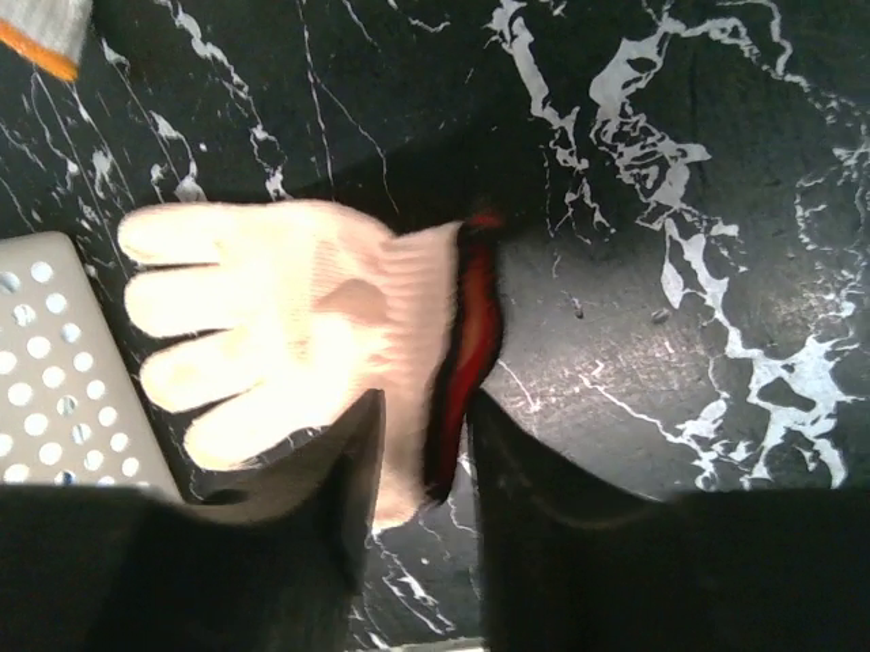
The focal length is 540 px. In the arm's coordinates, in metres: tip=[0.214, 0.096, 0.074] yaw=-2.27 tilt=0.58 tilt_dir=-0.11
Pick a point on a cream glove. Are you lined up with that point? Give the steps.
Cream glove: at (328, 309)
Going straight down, the gripper lands at: (457, 362)
Gap right in the image ~ -0.055 m
Gap up in the image ~ 0.008 m
Image right, in the arm's axes = (cos(yaw), sin(yaw)) = (cos(-2.27), sin(-2.27)) = (-0.644, -0.765)
Image up, in the arm's axes = (-sin(yaw), cos(yaw)) = (0.765, -0.644)
Move = gap right * image right + gap up * image up = -0.055 * (-0.644, -0.765) + 0.008 * (0.765, -0.644) = (0.042, 0.037) m
New position = tip + move = (0.214, 0.096) + (0.042, 0.037) = (0.256, 0.133) m
Distance to move = sqrt(0.042**2 + 0.037**2) = 0.056 m
Lined up (within 0.02 m)? 0.056 >= 0.02, so no
